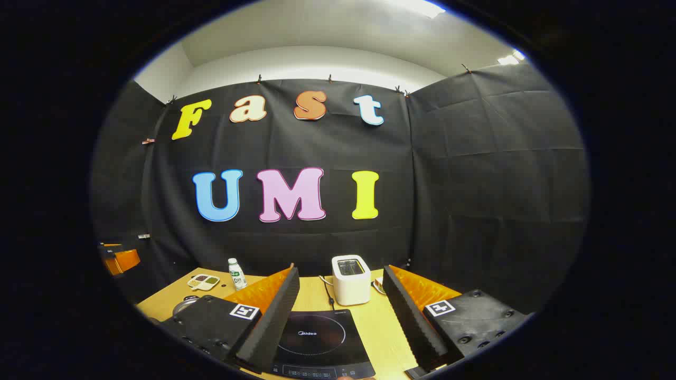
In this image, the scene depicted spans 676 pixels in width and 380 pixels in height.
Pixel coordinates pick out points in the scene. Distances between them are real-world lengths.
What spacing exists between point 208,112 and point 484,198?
1.842 m

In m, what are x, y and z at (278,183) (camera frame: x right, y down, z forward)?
(-0.347, -0.070, 0.922)

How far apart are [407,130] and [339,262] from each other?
122.0 cm

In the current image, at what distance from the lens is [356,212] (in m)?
1.043

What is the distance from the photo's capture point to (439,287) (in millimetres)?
86

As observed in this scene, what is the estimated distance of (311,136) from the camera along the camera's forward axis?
0.990m

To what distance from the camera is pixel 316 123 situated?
100.4 cm

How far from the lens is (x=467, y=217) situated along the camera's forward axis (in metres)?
0.801

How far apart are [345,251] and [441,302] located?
100.0cm

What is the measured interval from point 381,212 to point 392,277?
3.316ft

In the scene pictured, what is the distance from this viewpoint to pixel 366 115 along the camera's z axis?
1110mm

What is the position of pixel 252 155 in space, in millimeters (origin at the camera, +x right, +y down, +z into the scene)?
(-512, -258, 877)

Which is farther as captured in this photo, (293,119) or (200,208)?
(293,119)

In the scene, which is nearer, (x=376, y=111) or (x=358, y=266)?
(x=358, y=266)

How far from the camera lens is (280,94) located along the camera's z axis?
93.4 centimetres

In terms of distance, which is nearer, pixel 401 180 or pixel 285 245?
pixel 285 245

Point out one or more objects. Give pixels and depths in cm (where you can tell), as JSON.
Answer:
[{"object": "bottle", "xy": [235, 273], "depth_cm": 54.3}, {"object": "toaster", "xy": [350, 280], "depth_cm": 51.8}, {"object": "sectioned dish", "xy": [204, 282]}, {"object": "black induction cooktop", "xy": [317, 338]}]

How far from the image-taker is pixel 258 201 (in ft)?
2.902
